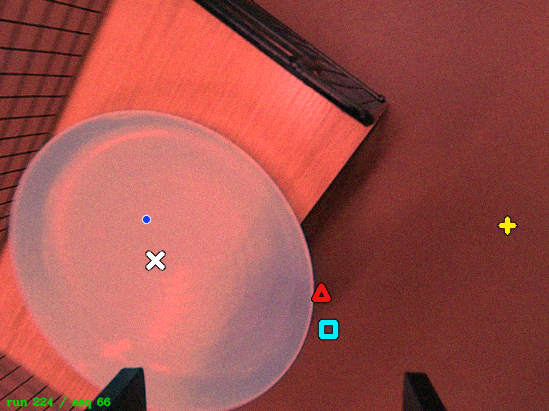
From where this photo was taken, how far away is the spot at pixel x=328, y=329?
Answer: approx. 440 mm
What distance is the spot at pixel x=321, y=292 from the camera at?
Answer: approx. 432 mm
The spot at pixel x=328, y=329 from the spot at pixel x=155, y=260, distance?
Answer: approx. 229 mm
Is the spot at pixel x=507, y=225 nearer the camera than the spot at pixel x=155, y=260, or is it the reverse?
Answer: the spot at pixel x=155, y=260
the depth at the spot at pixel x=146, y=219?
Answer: approx. 267 mm
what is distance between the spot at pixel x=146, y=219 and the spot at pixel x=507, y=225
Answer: approx. 296 mm
